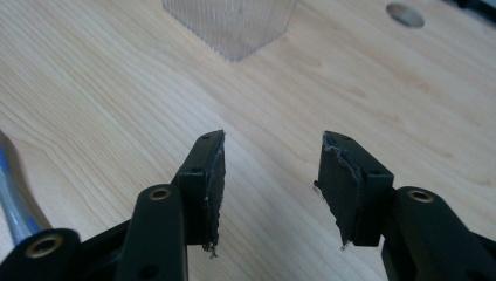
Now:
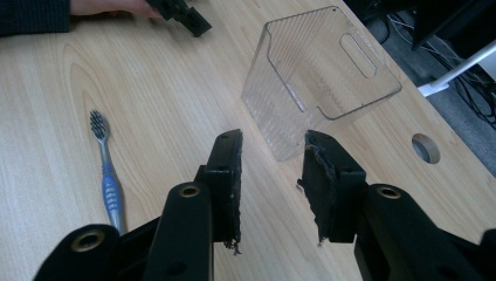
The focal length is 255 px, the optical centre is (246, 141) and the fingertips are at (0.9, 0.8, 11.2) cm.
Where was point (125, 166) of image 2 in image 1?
[11, 115]
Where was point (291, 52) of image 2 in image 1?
out of view
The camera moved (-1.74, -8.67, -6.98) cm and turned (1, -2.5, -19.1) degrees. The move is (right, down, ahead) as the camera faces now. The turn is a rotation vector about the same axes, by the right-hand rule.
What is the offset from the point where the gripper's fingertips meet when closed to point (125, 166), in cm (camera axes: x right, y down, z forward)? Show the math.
Match in image 1: (11, 115)
Lens distortion: small
With the camera's turn undone = (11, 115) rotated by (-1, 2.5, 19.1) degrees = (51, 50)
Shift in y = 50 − 166 = -116 px
Pixels from centre = 50 − 141 = -91 px
Depth = (focal length × move down − pixels from centre × move ahead) ÷ shift = (255 × (-8.67) − (-91) × (-6.98)) ÷ (-116) = (-2210.85 − 635.18) ÷ (-116) = -2846.03 ÷ (-116) = 24.5 cm
Right of the camera = (x − centre x) × depth ÷ focal length = (125 − 246) × 24.5 ÷ 255 = -11.6 cm
Down from the camera = (y − centre y) × depth ÷ focal length = (166 − 141) × 24.5 ÷ 255 = 2.4 cm
Offset = (right, down, depth) − fingertips = (-11.6, 2.4, 24.5) − (0.9, 0.8, 11.2) = (-12.5, 1.6, 13.3) cm
Between the fingers? no
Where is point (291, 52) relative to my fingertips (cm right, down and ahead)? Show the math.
Match in image 1: out of view, so can't triangulate
Depth by eye ≈ 29.1 cm
Right of the camera = (x − centre x) × depth ÷ focal length = (291 − 246) × 29.1 ÷ 255 = 5.1 cm
Down from the camera = (y − centre y) × depth ÷ focal length = (52 − 141) × 29.1 ÷ 255 = -10.2 cm
Offset = (right, down, depth) − fingertips = (5.1, -10.2, 29.1) − (0.9, 0.8, 11.2) = (4.2, -11.0, 17.9) cm
Between the fingers? no
